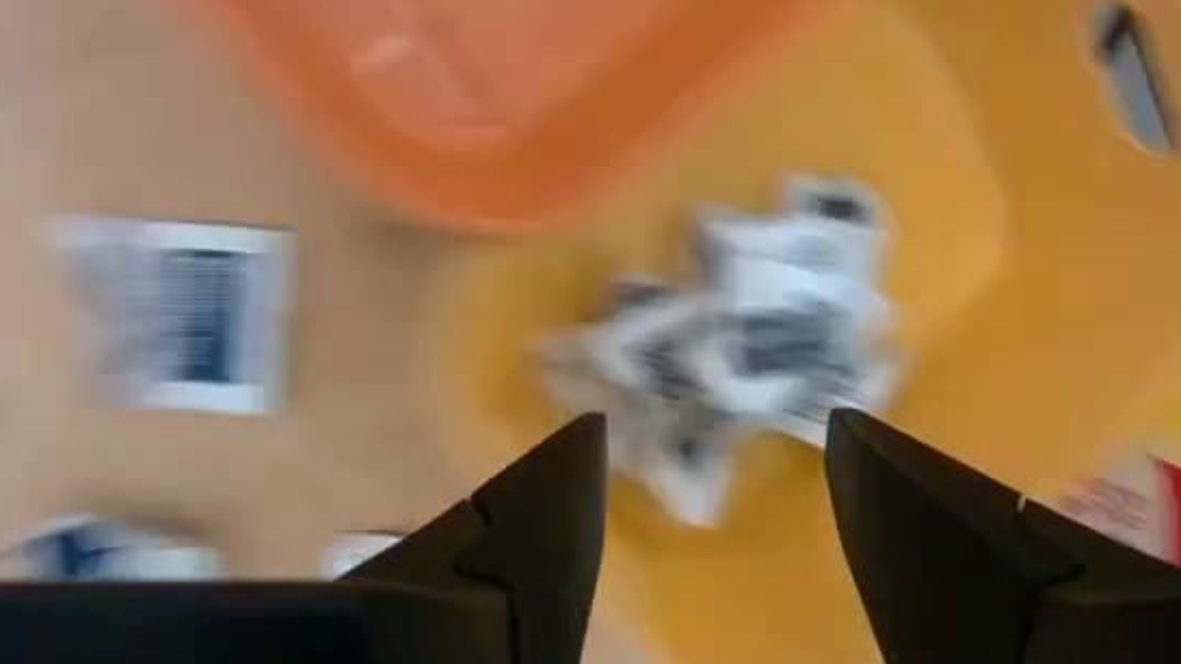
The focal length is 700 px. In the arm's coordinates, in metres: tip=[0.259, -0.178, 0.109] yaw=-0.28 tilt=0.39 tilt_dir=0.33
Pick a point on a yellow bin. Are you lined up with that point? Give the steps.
Yellow bin: pixel (1037, 295)
Spot straight below the gripper: (569, 333)
Offset right in the image ≈ 0.157 m
Offset up in the image ≈ 0.009 m
Image right, in the arm's axes = (cos(yaw), sin(yaw)) = (cos(-0.28), sin(-0.28)) = (0.961, -0.276)
Image up, in the arm's axes = (-sin(yaw), cos(yaw)) = (0.276, 0.961)
Move = offset right * image right + offset up * image up = 0.157 * (0.961, -0.276) + 0.009 * (0.276, 0.961) = (0.153, -0.035) m
Goal = tip + move = (0.259, -0.178) + (0.153, -0.035) = (0.412, -0.213) m
Distance to move = sqrt(0.153^2 + (-0.035)^2) = 0.157 m
Lined up (within 0.02 m)? 0.157 >= 0.02, so no
